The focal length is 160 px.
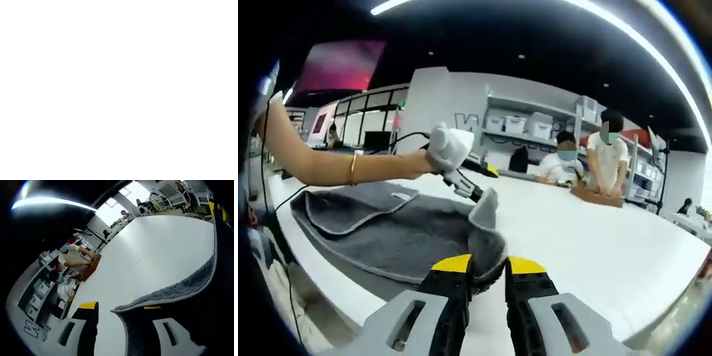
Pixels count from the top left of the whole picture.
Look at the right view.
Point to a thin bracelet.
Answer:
(352,168)

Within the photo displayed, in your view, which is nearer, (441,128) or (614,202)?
(441,128)

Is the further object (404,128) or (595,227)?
(404,128)

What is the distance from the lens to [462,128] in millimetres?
2675

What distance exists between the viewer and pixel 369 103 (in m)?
3.103

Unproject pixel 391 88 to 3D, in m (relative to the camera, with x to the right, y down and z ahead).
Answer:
(-2.365, -2.486, 3.007)

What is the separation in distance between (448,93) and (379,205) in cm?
287.2

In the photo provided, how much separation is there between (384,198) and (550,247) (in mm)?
384

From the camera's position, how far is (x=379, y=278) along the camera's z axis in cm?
12.1

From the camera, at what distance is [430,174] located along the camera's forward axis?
80.7 cm

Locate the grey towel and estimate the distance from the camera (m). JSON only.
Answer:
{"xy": [397, 235], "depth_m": 0.216}

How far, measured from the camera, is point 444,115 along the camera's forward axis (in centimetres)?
261.8

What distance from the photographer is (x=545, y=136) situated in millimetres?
2357

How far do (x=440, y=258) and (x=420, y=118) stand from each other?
2.988m

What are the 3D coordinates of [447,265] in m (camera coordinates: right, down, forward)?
(-0.022, 0.051, 0.087)

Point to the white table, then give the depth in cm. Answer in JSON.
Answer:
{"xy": [608, 245], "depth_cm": 26.8}

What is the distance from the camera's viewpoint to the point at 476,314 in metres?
0.115

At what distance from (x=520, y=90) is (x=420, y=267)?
10.390 feet

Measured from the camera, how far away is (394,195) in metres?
0.360

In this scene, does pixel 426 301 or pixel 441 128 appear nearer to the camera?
pixel 426 301
